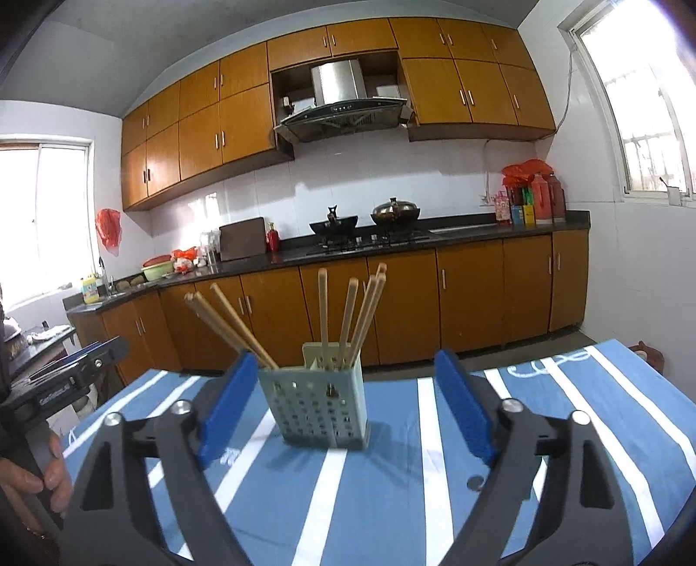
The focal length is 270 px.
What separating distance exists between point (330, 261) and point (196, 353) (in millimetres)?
1220

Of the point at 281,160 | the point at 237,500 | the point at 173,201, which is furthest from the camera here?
the point at 173,201

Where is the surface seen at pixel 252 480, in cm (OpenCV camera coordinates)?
(-12.5, 26.2, 27.0)

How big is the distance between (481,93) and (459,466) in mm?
1964

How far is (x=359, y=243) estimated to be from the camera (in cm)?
154.2

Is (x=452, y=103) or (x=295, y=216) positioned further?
(x=295, y=216)

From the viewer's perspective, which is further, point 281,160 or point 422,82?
point 281,160

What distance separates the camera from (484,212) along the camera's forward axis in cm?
180.4

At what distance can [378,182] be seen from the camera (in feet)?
6.067

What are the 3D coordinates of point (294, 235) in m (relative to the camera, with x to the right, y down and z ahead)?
(-0.401, -0.371, 1.997)

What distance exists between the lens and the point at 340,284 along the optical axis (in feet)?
4.820

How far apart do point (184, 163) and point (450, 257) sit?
193.3 cm

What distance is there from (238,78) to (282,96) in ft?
1.261

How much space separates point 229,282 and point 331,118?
1197 mm

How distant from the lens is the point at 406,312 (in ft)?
4.839

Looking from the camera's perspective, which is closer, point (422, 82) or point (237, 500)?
point (237, 500)

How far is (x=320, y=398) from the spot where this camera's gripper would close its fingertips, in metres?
0.206

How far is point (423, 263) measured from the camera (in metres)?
1.400

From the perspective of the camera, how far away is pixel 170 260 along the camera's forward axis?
1969mm

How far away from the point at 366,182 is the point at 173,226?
1.798 metres

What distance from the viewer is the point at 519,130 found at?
4.549 ft

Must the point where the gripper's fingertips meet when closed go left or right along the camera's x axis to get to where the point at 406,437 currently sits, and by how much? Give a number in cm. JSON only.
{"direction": "right", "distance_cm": 8.5}

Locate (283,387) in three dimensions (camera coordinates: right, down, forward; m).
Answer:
(-0.078, 0.128, 0.309)

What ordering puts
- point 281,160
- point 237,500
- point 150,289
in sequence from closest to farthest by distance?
point 237,500
point 150,289
point 281,160

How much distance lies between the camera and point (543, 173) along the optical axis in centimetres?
140.4

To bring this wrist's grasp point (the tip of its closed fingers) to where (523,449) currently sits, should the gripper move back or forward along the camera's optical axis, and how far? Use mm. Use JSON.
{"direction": "back", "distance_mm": 77}

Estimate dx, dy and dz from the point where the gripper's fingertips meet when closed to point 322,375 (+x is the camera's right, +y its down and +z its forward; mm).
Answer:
(-28, 67, 162)
